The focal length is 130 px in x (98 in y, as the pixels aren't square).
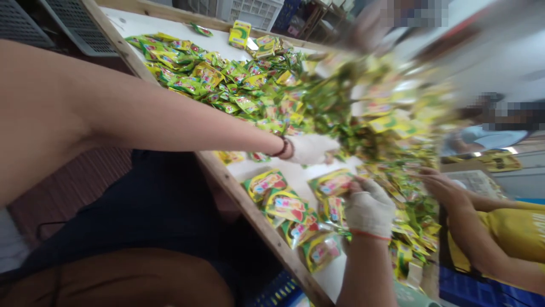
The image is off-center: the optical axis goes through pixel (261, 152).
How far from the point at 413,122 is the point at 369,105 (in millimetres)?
162

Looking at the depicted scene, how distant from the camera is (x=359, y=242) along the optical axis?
0.220 m

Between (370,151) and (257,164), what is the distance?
18.34 inches

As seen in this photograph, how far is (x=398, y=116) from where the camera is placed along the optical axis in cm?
43.1

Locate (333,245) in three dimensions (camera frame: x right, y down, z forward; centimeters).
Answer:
(14.6, 25.1, 27.3)

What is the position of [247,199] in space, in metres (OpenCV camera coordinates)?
(-0.026, 0.108, 0.233)

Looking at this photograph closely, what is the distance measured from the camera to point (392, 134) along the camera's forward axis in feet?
1.358

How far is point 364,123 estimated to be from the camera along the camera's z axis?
0.439m

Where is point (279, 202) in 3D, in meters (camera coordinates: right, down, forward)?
(0.030, 0.117, 0.238)

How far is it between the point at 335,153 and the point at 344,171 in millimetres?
166

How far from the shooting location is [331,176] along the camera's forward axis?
26.8 centimetres

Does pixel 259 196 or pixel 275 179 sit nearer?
pixel 259 196

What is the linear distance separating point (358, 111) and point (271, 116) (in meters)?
0.300

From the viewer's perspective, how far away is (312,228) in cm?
26.9

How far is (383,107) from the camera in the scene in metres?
0.421

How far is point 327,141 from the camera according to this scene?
0.244 meters

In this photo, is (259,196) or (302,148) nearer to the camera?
(302,148)

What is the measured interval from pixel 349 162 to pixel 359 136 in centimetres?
14.4

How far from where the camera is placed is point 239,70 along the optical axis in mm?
344

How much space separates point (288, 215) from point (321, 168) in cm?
21.4
